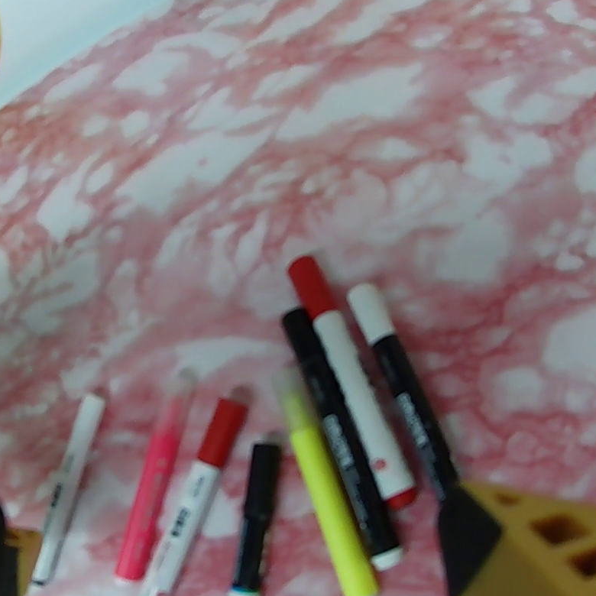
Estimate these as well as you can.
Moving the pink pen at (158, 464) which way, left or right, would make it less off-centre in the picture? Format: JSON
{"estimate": "right"}
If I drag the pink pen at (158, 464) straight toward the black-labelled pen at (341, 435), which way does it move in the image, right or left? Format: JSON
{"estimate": "right"}
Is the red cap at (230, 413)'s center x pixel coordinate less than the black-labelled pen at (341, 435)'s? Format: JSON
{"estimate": "yes"}
